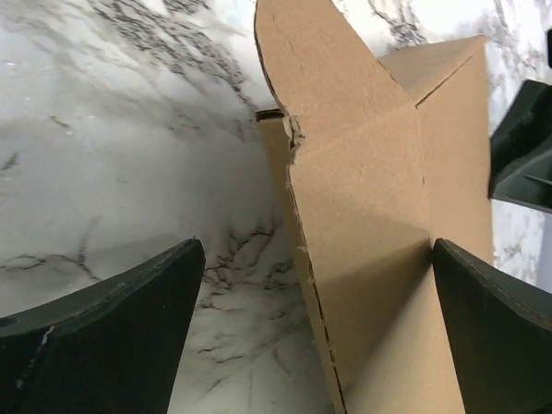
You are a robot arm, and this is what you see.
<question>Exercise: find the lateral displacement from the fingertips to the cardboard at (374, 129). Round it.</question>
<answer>0.02 m right</answer>
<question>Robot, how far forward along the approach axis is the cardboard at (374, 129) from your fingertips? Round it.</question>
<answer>0.01 m</answer>
